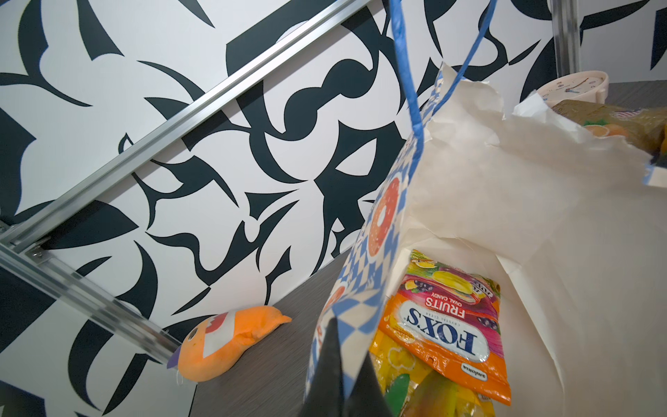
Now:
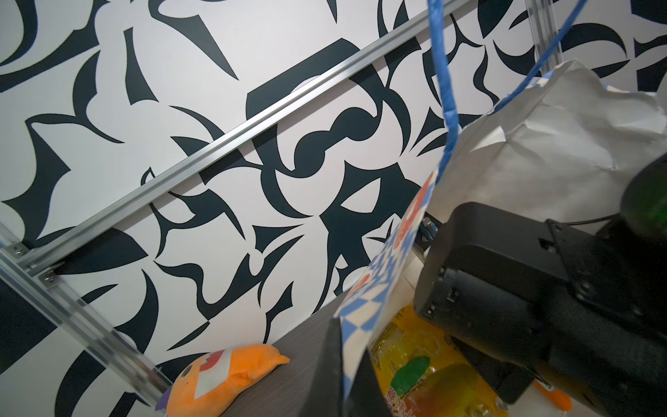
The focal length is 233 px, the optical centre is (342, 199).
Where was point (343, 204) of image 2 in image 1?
[338, 168]
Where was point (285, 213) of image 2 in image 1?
[278, 179]
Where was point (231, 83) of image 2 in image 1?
[207, 31]
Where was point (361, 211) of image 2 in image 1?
[356, 174]
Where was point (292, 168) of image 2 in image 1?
[282, 130]
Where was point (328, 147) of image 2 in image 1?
[320, 106]
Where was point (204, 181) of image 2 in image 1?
[189, 147]
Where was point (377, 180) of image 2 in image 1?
[373, 141]
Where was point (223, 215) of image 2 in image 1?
[213, 182]
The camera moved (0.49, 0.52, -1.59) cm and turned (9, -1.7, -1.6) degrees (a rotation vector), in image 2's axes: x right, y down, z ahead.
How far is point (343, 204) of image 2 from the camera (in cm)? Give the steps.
In image 1: (338, 168)
Lens distortion: small
Without the rotation = (338, 168) rotated by (-9, 1.7, 1.6) degrees = (345, 205)
Shift in x = 345 - 343 = 2 px, too small to triangulate
Estimated depth: about 56.6 cm
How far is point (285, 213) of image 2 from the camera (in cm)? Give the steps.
In image 1: (278, 179)
Lens distortion: small
Without the rotation = (278, 179) rotated by (-9, 1.7, 1.6) degrees = (286, 214)
Shift in x = 286 - 285 = 1 px, too small to triangulate
Estimated depth: about 53.3 cm
